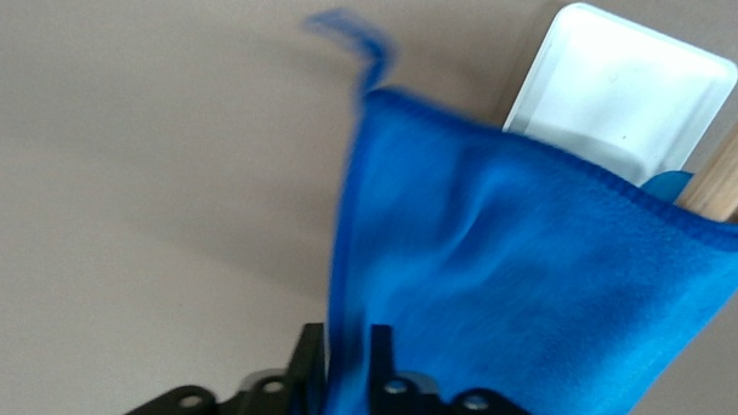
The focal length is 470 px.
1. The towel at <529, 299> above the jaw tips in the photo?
Yes.
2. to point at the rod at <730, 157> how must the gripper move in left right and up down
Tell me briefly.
The move is 6.1 in right and 2.9 in up.
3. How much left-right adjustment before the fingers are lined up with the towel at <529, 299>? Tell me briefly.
Estimate: 3.1 in right.
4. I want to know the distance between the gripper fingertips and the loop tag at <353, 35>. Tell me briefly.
Something like 7.3 in.
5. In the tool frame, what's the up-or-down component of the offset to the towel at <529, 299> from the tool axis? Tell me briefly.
About 0.4 in up.
